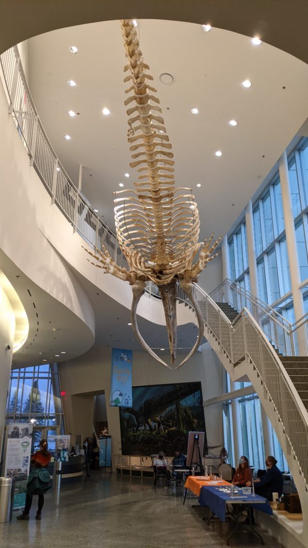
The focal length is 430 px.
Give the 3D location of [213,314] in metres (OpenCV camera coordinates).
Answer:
(1.75, 1.19, 12.59)

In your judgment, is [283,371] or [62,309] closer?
[283,371]

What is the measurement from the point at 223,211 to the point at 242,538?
455 inches

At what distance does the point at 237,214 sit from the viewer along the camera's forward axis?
54.7 feet

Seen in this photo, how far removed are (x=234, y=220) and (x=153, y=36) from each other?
8912mm

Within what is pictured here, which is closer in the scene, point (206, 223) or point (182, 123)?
point (182, 123)

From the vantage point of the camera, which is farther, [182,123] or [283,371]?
[182,123]

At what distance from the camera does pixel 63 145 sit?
1327 centimetres

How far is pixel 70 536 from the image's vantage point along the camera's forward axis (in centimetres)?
716

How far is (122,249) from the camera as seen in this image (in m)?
9.91

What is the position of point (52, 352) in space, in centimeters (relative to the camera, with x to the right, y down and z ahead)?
(-399, 307, 1675)

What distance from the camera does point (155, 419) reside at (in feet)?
66.7

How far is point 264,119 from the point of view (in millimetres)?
11516

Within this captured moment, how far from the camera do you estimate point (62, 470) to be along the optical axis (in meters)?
15.5

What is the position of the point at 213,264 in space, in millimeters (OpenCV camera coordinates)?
(2951, -490, 21188)

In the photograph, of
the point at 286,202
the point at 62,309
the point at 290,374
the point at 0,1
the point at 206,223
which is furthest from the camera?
the point at 206,223

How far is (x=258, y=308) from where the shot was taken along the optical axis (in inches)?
523

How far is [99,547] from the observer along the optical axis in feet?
21.2

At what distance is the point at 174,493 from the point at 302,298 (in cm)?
704

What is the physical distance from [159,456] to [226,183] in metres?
10.3

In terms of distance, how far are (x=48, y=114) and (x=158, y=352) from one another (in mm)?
12093

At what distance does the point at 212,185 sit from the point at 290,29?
40.0 feet

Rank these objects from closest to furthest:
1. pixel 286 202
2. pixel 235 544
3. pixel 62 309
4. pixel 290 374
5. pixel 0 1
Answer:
pixel 0 1, pixel 235 544, pixel 290 374, pixel 62 309, pixel 286 202
